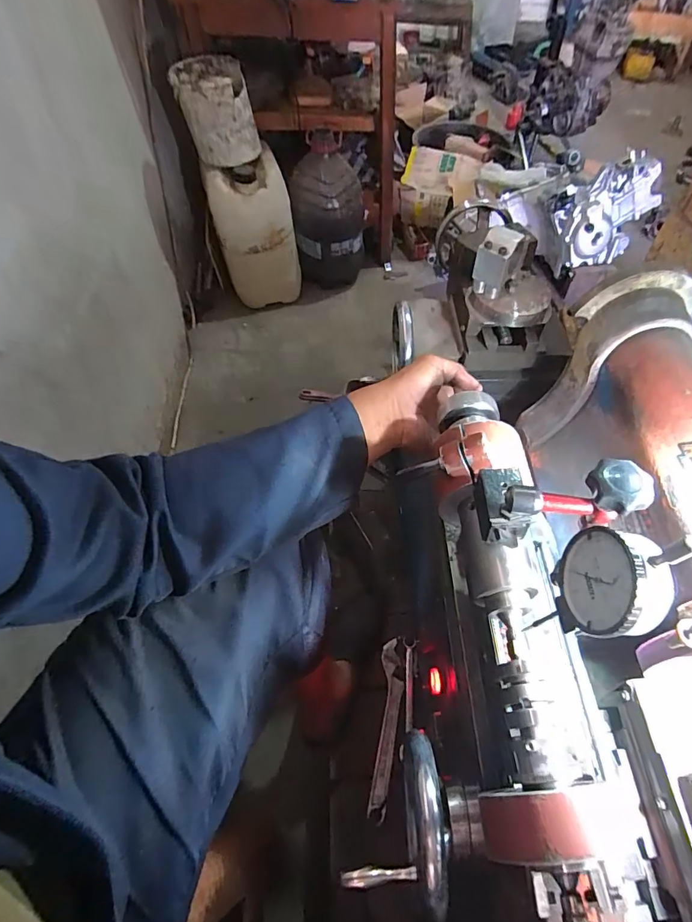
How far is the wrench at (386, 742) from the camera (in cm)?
78.0
